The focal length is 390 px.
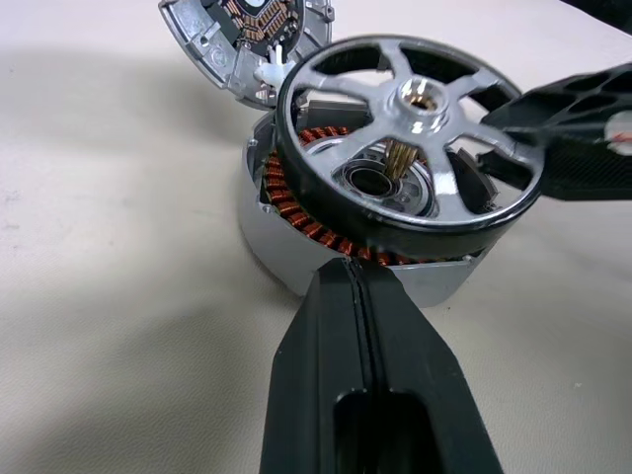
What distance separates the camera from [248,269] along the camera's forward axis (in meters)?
0.132

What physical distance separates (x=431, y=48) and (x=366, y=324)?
0.098 meters

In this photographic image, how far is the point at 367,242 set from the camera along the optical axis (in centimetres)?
10.5

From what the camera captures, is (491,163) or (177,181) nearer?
(491,163)

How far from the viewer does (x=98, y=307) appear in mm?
112

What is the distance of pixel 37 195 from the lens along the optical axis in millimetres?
136

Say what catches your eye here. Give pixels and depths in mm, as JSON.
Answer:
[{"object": "spoked rotor", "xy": [415, 110], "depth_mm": 104}, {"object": "motor housing", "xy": [287, 253], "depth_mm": 118}]

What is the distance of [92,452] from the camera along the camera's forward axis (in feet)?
0.295

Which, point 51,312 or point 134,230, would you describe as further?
point 134,230

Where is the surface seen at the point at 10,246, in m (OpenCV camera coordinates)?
(-0.097, 0.002, 0.121)

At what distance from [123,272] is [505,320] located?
0.430 feet

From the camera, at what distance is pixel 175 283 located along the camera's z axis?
0.123 m

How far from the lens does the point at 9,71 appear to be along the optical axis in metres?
0.180

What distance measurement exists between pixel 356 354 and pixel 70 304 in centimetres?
9.2

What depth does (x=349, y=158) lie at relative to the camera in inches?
4.06

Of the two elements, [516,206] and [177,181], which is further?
[177,181]

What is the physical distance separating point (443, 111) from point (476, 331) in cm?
7.6

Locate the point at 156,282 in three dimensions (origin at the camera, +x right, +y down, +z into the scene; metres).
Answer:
(-0.050, 0.014, 0.122)
